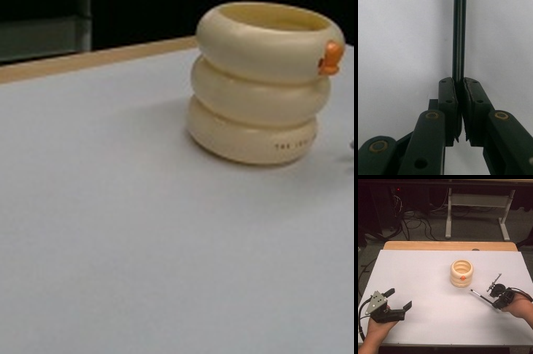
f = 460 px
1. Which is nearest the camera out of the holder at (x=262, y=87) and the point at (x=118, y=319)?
point at (x=118, y=319)
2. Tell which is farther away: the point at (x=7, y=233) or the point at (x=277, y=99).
point at (x=277, y=99)
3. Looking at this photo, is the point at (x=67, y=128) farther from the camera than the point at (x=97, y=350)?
yes
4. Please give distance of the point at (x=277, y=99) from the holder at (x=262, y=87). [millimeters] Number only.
13
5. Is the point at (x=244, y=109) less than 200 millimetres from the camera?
no
